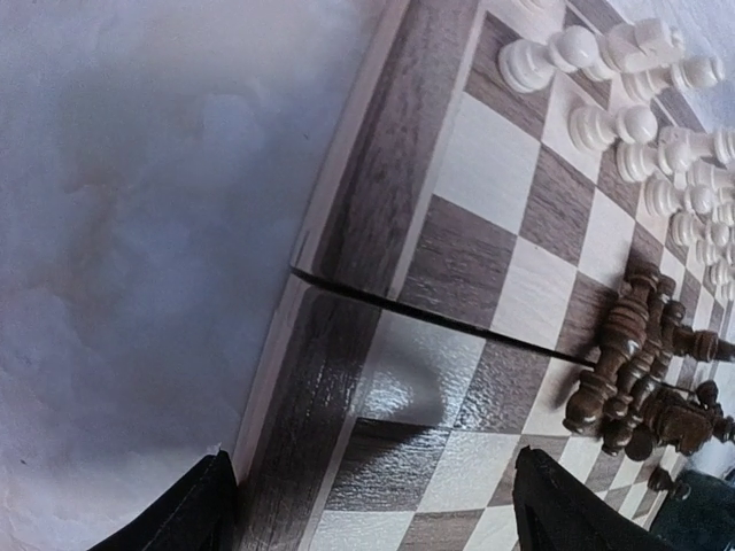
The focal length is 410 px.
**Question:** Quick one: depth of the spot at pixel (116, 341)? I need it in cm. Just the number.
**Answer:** 9.4

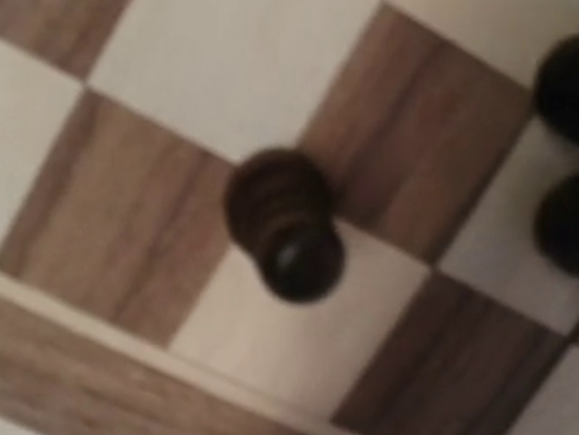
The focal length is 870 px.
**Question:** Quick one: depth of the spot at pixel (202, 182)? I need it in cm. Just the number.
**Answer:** 12.2

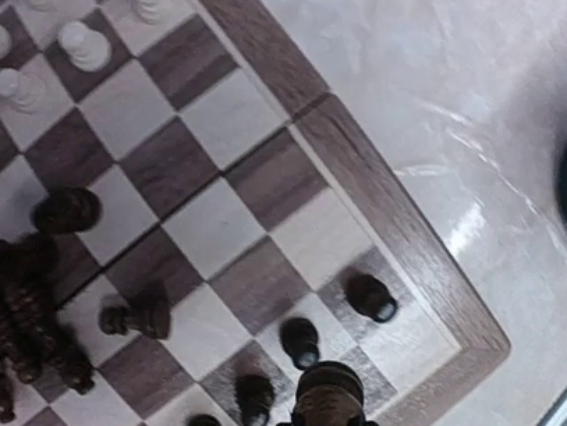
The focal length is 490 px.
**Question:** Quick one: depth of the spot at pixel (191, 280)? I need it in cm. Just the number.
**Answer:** 19.0

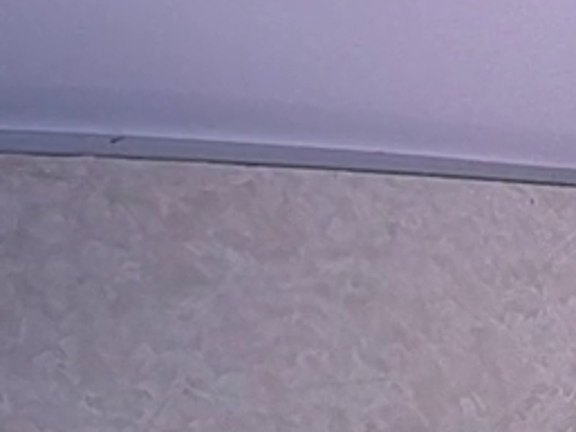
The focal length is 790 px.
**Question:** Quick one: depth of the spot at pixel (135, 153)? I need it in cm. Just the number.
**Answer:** 54.0

